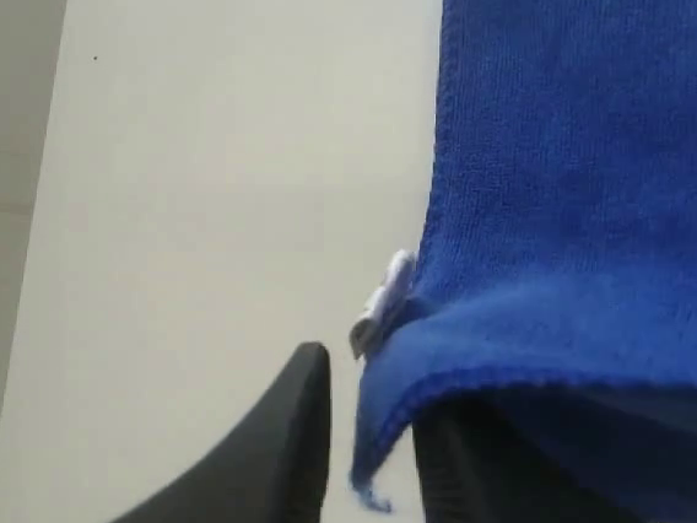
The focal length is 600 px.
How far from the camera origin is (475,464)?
8.3 centimetres

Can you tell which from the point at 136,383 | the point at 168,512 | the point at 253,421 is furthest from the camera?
the point at 136,383

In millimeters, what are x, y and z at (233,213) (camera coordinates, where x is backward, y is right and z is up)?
(-257, -49, 21)

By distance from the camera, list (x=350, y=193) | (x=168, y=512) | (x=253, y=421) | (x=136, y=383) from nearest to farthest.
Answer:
(x=168, y=512), (x=253, y=421), (x=350, y=193), (x=136, y=383)

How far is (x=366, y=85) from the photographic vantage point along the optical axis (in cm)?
21.5

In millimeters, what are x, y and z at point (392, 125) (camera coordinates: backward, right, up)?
(-204, 15, 46)

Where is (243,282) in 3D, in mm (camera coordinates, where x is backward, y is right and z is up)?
(-248, -43, -9)

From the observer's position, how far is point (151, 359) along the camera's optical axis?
0.284m

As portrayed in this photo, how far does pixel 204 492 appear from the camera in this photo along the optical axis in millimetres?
74

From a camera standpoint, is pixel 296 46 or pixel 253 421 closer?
pixel 253 421

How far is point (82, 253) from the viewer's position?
335 mm

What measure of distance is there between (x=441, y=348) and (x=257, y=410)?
0.036 metres

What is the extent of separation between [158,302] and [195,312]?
2.9 centimetres

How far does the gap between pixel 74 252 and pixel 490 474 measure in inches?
12.34

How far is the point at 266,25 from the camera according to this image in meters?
0.254

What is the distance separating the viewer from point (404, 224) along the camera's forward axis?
19.4cm

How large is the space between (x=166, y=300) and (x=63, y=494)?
4.62 inches

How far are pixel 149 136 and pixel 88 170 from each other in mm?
57

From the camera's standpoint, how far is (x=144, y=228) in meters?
0.300

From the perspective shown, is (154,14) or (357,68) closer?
(357,68)

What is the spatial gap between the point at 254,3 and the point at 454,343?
204 mm

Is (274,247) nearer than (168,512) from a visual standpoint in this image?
No

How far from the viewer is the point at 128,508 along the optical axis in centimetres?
6.8
